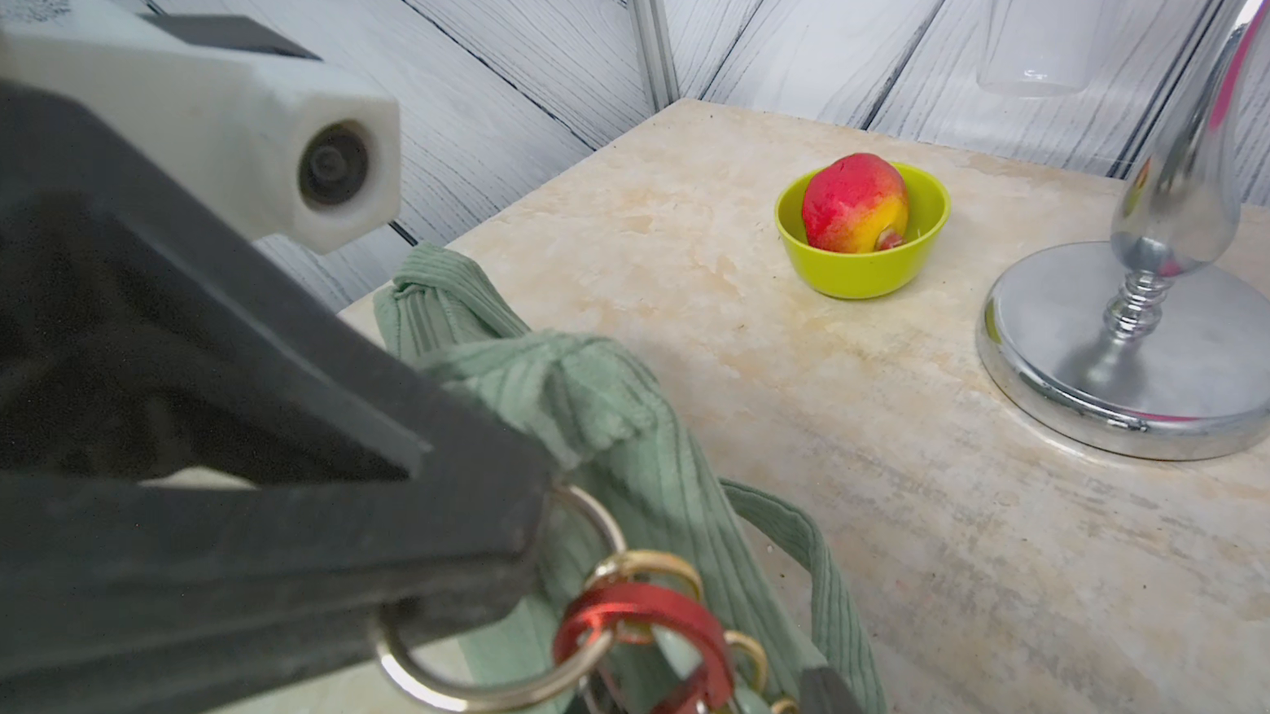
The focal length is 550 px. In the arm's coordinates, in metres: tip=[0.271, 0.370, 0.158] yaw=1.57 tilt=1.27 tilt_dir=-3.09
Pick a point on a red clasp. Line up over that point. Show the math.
Red clasp: pixel (646, 601)
Spot straight below the gripper: (713, 673)
Gap right in the picture ≈ -0.005 m
Gap up in the picture ≈ -0.001 m
Picture right, in the arm's axes = (cos(yaw), sin(yaw)) = (cos(1.57), sin(1.57)) = (0.001, 1.000)
Picture up, in the arm's axes = (-sin(yaw), cos(yaw)) = (-1.000, 0.001)
Move = gap right × picture right + gap up × picture up = -0.005 × (0.001, 1.000) + (-0.001) × (-1.000, 0.001) = (0.001, -0.005) m
Target = tip + move = (0.271, 0.370) + (0.001, -0.005) = (0.272, 0.365) m
Distance to move = √(0.001² + (-0.005)²) = 0.005 m
Lined up to begin with (within 0.02 m)? 0.005 < 0.02, so yes
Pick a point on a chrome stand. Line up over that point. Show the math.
Chrome stand: pixel (1139, 361)
Spot straight below the gripper: (713, 673)
Gap right in the picture ≈ 0.194 m
Gap up in the picture ≈ 0.165 m
Picture right, in the arm's axes = (cos(yaw), sin(yaw)) = (cos(1.57), sin(1.57)) = (0.001, 1.000)
Picture up, in the arm's axes = (-sin(yaw), cos(yaw)) = (-1.000, 0.001)
Move = gap right × picture right + gap up × picture up = 0.194 × (0.001, 1.000) + 0.165 × (-1.000, 0.001) = (-0.165, 0.194) m
Target = tip + move = (0.271, 0.370) + (-0.165, 0.194) = (0.106, 0.564) m
Distance to move = √((-0.165)² + 0.194²) = 0.255 m
Lined up to begin with (within 0.02 m)? 0.255 ≥ 0.02, so no
